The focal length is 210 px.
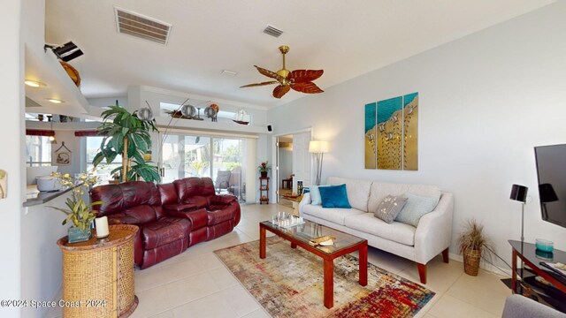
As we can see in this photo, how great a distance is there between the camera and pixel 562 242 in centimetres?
209

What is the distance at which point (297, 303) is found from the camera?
1.96 metres

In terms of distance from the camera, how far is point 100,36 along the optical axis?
277 cm

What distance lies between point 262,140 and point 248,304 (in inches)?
194

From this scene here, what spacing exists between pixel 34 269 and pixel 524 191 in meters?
4.28

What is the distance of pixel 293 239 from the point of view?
7.75ft

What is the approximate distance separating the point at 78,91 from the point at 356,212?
445 centimetres

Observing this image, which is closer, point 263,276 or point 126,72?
point 263,276

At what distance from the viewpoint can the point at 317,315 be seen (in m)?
1.79

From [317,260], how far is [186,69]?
380cm

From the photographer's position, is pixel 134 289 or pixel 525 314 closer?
pixel 525 314

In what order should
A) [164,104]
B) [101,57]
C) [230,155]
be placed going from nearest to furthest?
[101,57]
[164,104]
[230,155]

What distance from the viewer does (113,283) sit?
1.69 metres

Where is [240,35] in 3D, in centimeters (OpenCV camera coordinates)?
(-55, -160, 276)

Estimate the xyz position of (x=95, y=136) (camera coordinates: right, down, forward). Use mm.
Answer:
(-5537, -664, 6262)

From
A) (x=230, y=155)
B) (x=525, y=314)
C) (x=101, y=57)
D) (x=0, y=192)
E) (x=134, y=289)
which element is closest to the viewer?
(x=525, y=314)

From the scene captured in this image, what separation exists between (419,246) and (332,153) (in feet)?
8.26

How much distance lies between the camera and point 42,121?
19.0ft

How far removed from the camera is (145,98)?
468 cm

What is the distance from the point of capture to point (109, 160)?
326cm

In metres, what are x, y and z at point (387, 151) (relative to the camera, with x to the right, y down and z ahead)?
(1.72, -0.12, 3.50)

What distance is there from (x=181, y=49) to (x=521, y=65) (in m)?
4.20
